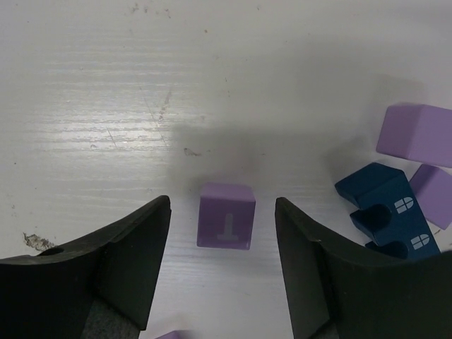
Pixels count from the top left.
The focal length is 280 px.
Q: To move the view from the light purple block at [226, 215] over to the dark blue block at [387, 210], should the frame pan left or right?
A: right
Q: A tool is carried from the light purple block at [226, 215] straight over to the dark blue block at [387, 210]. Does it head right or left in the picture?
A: right
